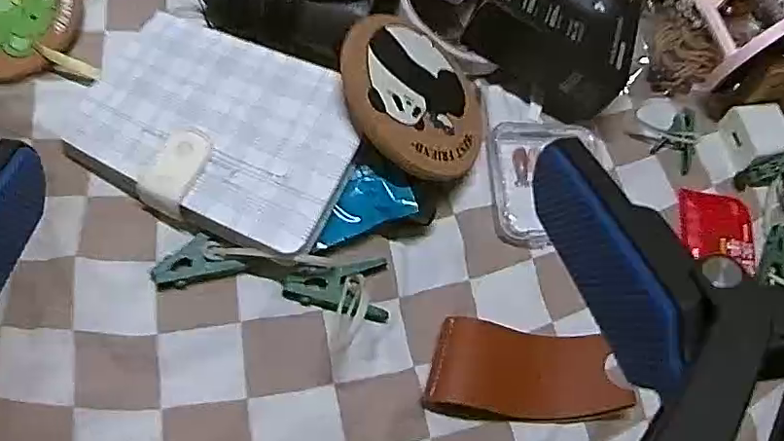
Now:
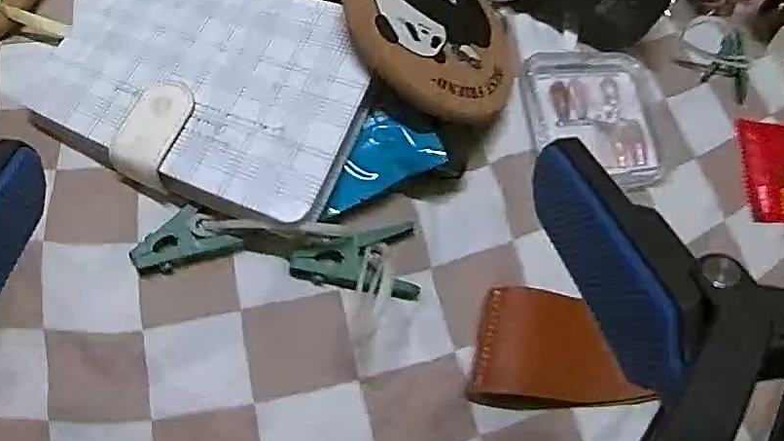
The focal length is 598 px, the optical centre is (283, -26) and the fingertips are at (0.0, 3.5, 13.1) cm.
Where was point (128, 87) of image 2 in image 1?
[154, 130]
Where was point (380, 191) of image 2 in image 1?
[362, 232]
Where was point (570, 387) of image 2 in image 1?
[509, 403]
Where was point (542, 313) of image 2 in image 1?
[489, 340]
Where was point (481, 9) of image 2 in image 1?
[459, 82]
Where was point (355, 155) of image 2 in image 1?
[343, 201]
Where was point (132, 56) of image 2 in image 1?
[158, 104]
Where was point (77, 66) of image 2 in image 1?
[109, 109]
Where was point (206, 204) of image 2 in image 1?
[217, 234]
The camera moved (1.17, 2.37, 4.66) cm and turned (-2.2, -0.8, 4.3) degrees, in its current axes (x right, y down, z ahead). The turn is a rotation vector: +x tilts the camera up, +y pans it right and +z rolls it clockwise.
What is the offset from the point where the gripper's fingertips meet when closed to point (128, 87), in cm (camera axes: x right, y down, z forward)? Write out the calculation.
In image 1: (154, 130)
Lens distortion: small
With the camera's turn undone = (154, 130) rotated by (2.2, 0.8, -4.3) degrees = (175, 114)
Shift in x = 175 - 128 = 47 px
Pixels from centre = 175 - 283 = -108 px
Depth = (focal length × move right - pixels from centre × move ahead) / shift = (598 × 1.17 - (-108) × 4.66) / 47 = (699.66 - (-503.28)) / 47 = 1202.94 / 47 = 25.6 cm
Right of the camera ≈ -6.8 cm
Down from the camera ≈ 5.0 cm
Offset = (right, down, depth) - fingertips = (-6.8, 5.0, 25.6) - (0.0, 3.5, 13.1) = (-6.8, 1.5, 12.5) cm
Is that point where the fingertips would close? no
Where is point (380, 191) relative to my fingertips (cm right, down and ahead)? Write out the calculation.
In image 1: (362, 232)
Lens distortion: too large to triangulate
Depth by eye ≈ 22.5 cm
Right of the camera ≈ 3.9 cm
Down from the camera ≈ 8.6 cm
Offset = (right, down, depth) - fingertips = (3.9, 8.6, 22.5) - (0.0, 3.5, 13.1) = (3.9, 5.1, 9.4) cm
Is that point where the fingertips would close? no
